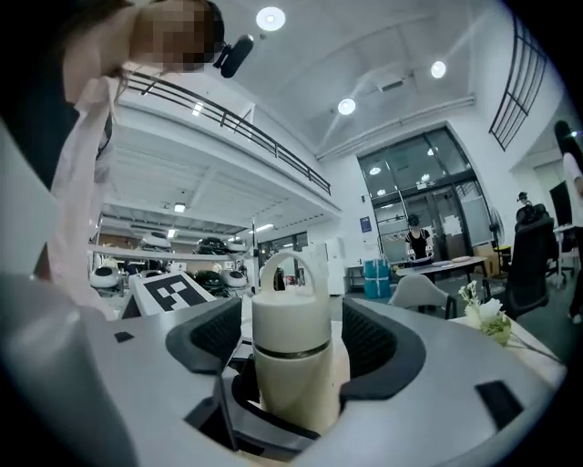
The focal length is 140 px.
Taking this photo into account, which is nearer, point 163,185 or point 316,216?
point 163,185

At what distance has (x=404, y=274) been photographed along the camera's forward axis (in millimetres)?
1366

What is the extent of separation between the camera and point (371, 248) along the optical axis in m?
3.68

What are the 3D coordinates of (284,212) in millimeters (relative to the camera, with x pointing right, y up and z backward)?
(-129, 595, -4202)

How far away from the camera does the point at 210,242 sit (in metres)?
1.52

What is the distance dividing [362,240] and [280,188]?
299.1cm

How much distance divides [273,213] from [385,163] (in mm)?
4134

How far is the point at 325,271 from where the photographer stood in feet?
13.47

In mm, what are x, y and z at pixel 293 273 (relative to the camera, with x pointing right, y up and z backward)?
(205, -1736, -5574)

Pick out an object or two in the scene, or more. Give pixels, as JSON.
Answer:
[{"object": "lid", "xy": [290, 320]}]

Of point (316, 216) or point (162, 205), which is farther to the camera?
point (316, 216)

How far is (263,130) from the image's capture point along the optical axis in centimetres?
295.8

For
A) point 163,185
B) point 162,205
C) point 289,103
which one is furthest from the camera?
point 289,103

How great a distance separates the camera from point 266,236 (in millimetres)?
6001

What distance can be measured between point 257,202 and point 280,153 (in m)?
1.36

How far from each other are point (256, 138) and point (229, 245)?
2.38m

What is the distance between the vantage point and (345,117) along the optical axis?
3536 mm

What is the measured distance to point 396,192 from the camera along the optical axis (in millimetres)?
3479
